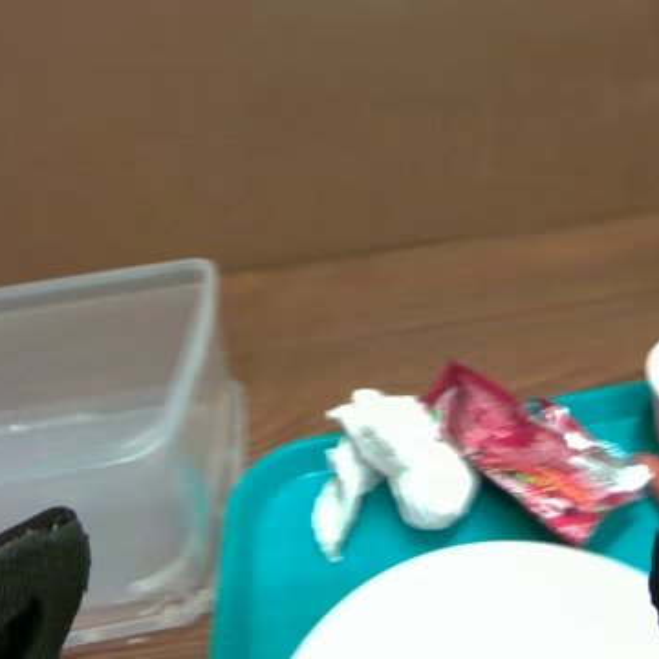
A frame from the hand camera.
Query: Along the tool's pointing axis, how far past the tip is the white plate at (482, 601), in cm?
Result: 10.4 cm
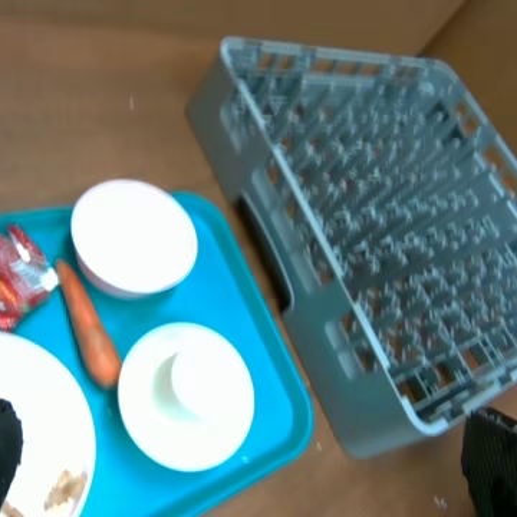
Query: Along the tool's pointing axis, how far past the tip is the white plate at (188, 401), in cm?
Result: 19.2 cm
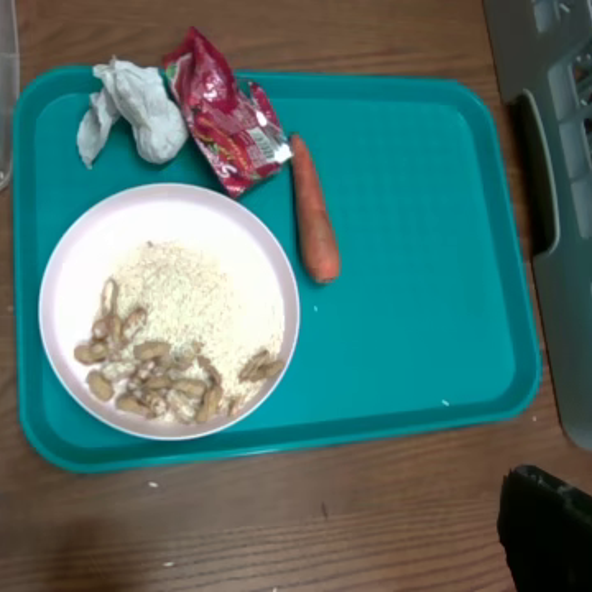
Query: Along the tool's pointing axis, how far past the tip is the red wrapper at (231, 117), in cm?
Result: 37.6 cm
